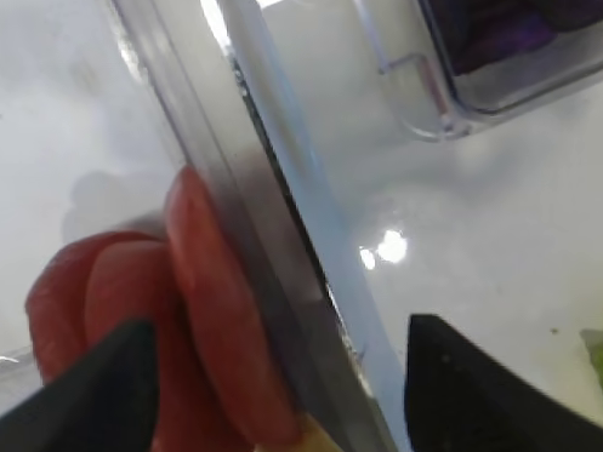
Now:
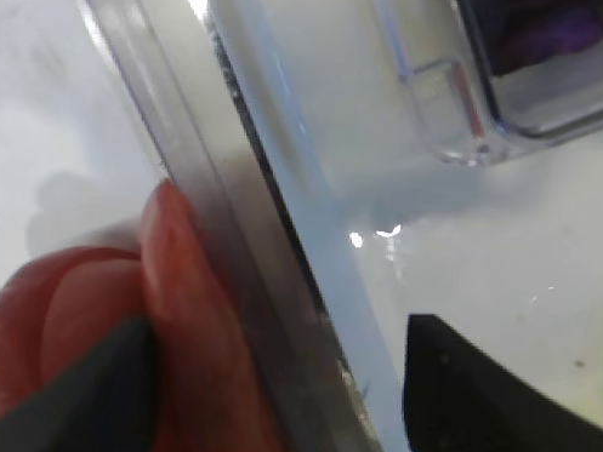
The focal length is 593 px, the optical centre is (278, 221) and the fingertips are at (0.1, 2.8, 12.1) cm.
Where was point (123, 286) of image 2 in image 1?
[153, 256]
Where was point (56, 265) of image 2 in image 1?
[92, 244]
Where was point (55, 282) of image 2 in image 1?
[94, 256]
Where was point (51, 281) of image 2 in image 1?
[91, 255]
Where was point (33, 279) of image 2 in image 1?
[73, 255]
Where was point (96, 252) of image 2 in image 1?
[126, 235]
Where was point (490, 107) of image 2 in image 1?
[451, 90]
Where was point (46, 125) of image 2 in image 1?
[80, 130]
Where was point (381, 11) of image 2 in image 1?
[364, 21]
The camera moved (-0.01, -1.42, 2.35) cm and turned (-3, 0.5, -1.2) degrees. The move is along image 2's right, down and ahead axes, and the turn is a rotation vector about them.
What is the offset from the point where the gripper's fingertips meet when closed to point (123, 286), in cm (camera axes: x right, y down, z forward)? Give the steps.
Match in image 1: (153, 256)
Lens distortion: small
Without the rotation = (153, 256) rotated by (3, -0.5, 1.2) degrees = (147, 222)
Disparity in y = 222 - 286 = -64 px
Pixels from centre = 222 - 221 = 1 px
Depth = (focal length * move down - pixels from centre * move ahead) / disparity = (593 * (-1.42) - 1 * 2.35) / (-64) = (-842.06 - 2.35) / (-64) = -844.41 / (-64) = 13.2 cm
Right of the camera = (x - centre x) * depth / focal length = (123 - 278) * 13.2 / 593 = -3.5 cm
Down from the camera = (y - centre y) * depth / focal length = (286 - 221) * 13.2 / 593 = 1.4 cm
From the fingertips = (right, down, depth) - fingertips = (-3.5, 1.4, 13.2) - (0.1, 2.8, 12.1) = (-3.6, -1.4, 1.1) cm
If I closed now, would that point be between the fingertips? no
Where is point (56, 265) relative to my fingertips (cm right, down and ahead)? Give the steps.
Match in image 1: (92, 244)
Lens distortion: small
Without the rotation = (92, 244) rotated by (3, -0.5, 1.2) degrees = (86, 209)
Disparity in y = 209 - 265 = -56 px
Pixels from centre = 209 - 221 = -12 px
Depth = (focal length * move down - pixels from centre * move ahead) / disparity = (593 * (-1.42) - (-12) * 2.35) / (-56) = (-842.06 - (-28.2)) / (-56) = -813.86 / (-56) = 14.5 cm
Right of the camera = (x - centre x) * depth / focal length = (56 - 278) * 14.5 / 593 = -5.4 cm
Down from the camera = (y - centre y) * depth / focal length = (265 - 221) * 14.5 / 593 = 1.1 cm
From the fingertips = (right, down, depth) - fingertips = (-5.4, 1.1, 14.5) - (0.1, 2.8, 12.1) = (-5.5, -1.7, 2.4) cm
If I closed now, would that point be between the fingertips? no
